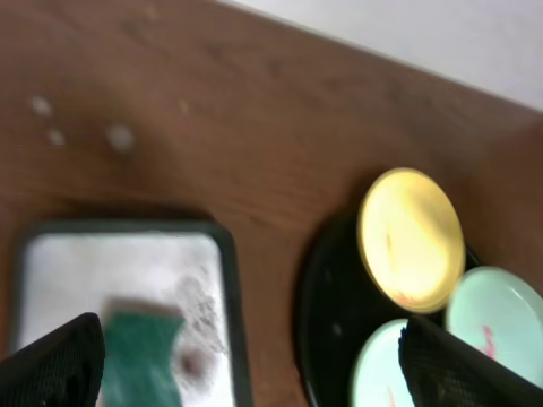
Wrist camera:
Self-check: in my camera frame, up or down to aim at the green sponge?

Down.

How far does the hand need to go straight ahead to be even with the green sponge?

0.129 m ahead.

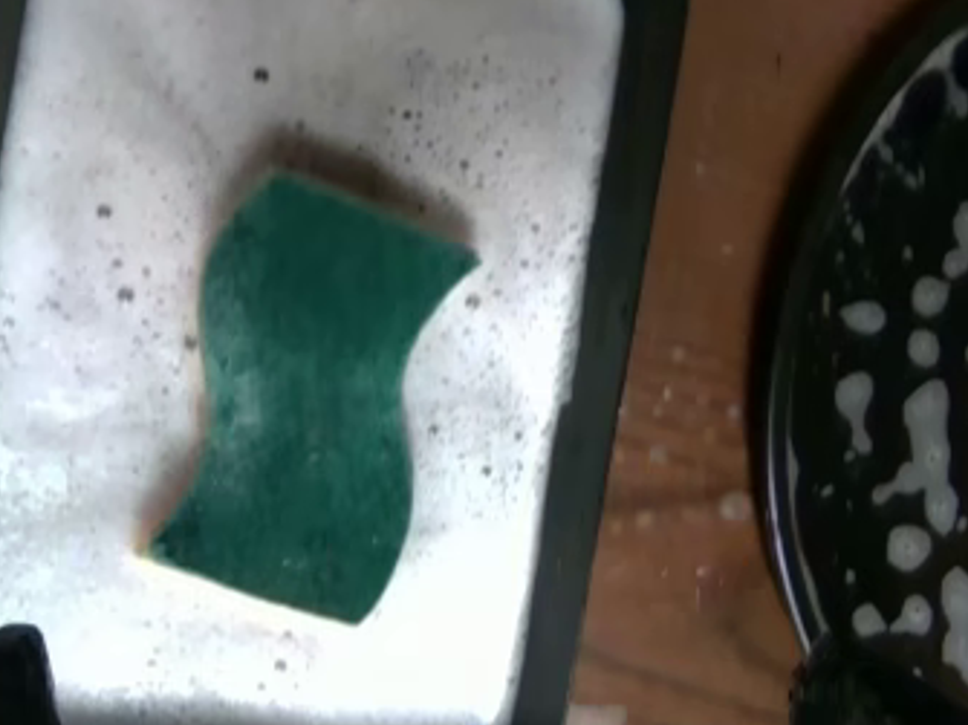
How far does the hand need to go straight ahead to be even with the green sponge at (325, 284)?

0.170 m ahead.

